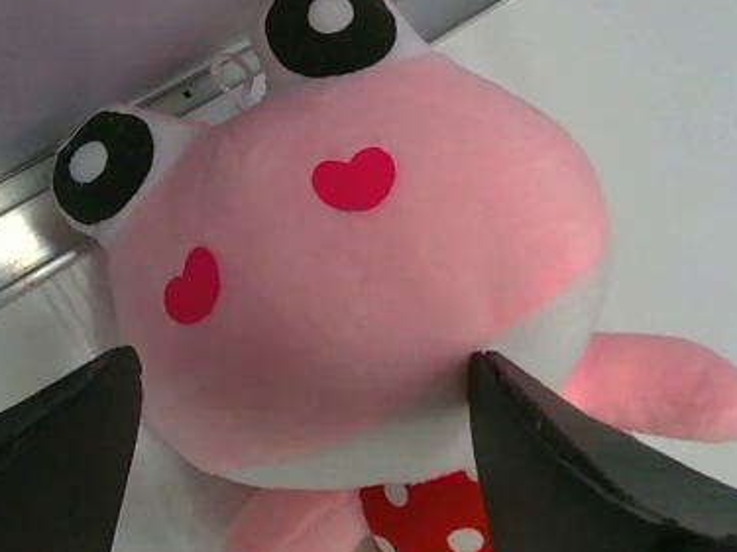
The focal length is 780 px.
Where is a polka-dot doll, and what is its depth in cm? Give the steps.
Location: (321, 250)
Opposite edges: (238, 480), (605, 212)
Span in pixels = √((605 − 238)² + (480 − 212)²) = 454 px
Actual span ≈ 9.3 cm
Depth = focal length × actual span ÷ span in pixels = 780 × 9.3 ÷ 454 = 16.0 cm
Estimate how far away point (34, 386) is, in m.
0.199
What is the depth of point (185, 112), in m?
0.219
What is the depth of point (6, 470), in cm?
8.8
